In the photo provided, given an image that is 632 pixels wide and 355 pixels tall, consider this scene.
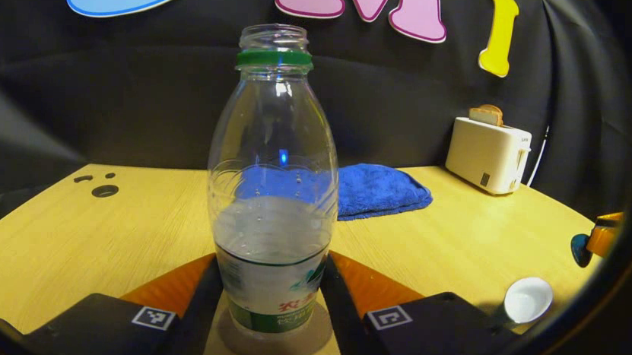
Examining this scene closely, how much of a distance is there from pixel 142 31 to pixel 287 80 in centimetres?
35.5

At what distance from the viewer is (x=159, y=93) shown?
12.60 inches

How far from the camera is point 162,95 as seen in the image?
324 mm

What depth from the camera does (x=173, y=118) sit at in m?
0.358

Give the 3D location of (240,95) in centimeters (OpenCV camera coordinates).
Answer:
(-2.8, -3.5, 8.4)

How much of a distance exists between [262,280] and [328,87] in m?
0.379

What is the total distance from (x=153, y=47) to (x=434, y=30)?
1.708ft

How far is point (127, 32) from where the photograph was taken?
22.8 cm

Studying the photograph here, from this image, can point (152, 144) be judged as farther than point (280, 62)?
Yes

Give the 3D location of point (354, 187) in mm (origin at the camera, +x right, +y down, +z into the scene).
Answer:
(65, 20, 420)

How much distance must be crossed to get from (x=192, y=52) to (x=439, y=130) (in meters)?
0.562

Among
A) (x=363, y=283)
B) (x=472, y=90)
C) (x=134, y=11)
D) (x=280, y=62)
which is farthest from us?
(x=472, y=90)

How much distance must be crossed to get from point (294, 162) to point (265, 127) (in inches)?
0.68

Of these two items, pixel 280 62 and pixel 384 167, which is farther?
pixel 384 167

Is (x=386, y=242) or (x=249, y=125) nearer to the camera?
(x=249, y=125)

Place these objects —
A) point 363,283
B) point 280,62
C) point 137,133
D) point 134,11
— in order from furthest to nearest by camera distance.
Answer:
point 137,133, point 134,11, point 363,283, point 280,62

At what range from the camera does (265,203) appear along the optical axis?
0.290 ft

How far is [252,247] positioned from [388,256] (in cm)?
23.8

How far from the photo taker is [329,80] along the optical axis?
39.1cm

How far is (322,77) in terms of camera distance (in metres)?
0.384

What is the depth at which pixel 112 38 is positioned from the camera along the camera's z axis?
0.734 feet

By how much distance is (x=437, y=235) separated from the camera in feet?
1.078

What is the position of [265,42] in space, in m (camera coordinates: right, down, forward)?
(-0.017, -0.055, 0.076)
